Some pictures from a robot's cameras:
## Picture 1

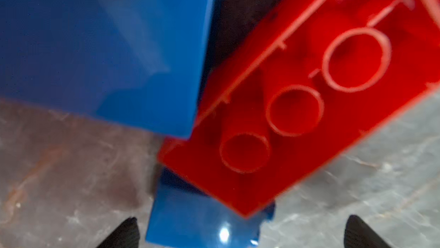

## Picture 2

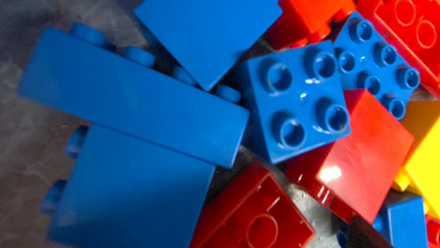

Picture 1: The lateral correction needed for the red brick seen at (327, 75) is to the right.
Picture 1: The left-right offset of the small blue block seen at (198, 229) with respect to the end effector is 1.6 centimetres left.
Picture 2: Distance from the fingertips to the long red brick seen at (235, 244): 0.8 centimetres.
